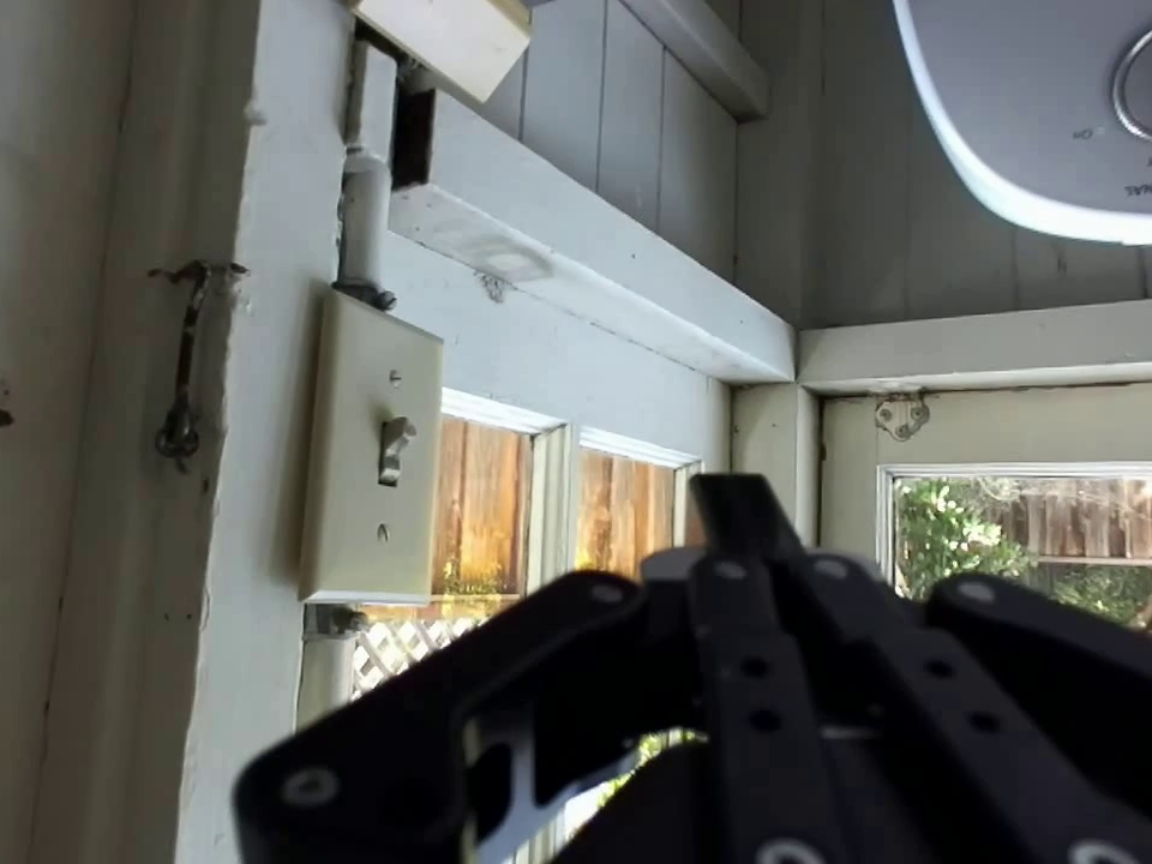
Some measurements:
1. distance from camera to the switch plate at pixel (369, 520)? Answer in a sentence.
The depth of the switch plate at pixel (369, 520) is 0.327 metres.
